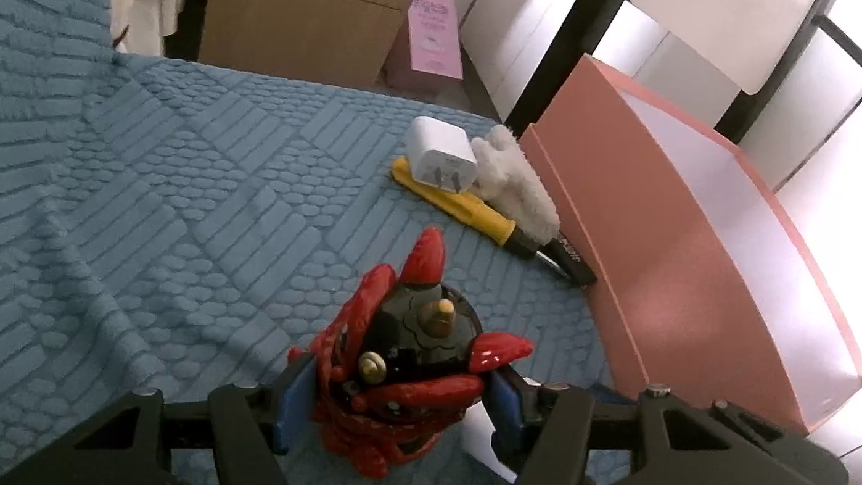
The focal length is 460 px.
Could you tell me whether the white power adapter at pixel column 438, row 148 would fit into a gap 3 centimetres wide?
Answer:
no
Give the depth of the white power adapter at pixel column 438, row 148 relative to the camera. Roughly is fine.
Answer:
29 centimetres
Now find how far the red figurine at pixel column 404, row 354 is from the pink box at pixel column 425, row 56. Roughly is fine.
Answer:
111 centimetres
